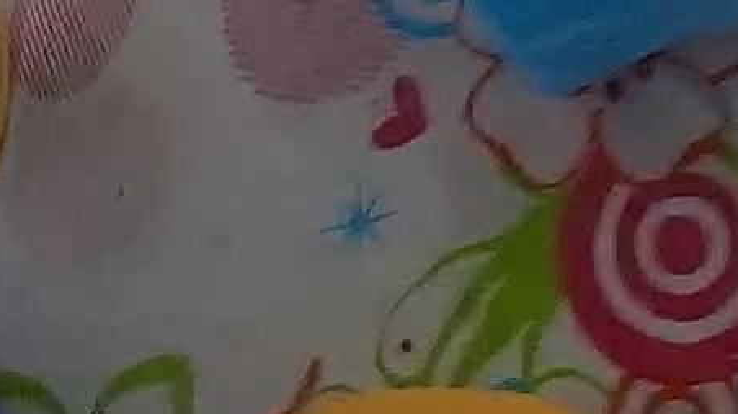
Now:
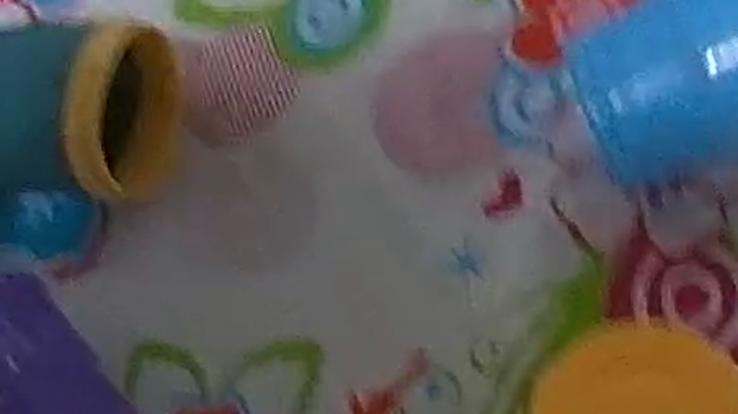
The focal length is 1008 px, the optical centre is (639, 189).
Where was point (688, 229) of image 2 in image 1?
[667, 134]
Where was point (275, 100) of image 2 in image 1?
[112, 24]
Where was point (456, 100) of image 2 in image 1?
out of view
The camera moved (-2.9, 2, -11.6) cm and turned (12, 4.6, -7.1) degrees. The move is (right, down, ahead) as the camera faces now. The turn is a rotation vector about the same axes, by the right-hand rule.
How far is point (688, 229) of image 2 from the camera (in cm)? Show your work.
Match in image 1: (667, 134)
Lens distortion: small
With the camera's turn undone = (667, 134) rotated by (-12, -4.6, 7.1) degrees = (579, 345)
Parallax in y = 345 - 229 = 116 px
Pixels from centre = 345 - 189 = 156 px
Depth = (focal length * move down - pixels from centre * move ahead) / parallax = (1008 * 2 - 156 * (-11.6)) / 116 = (2016 - (-1809.6)) / 116 = 3825.6 / 116 = 33.0 cm
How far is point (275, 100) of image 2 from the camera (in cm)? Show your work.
Match in image 1: (112, 24)
Lens distortion: too large to triangulate
Depth by eye ~ 36.7 cm
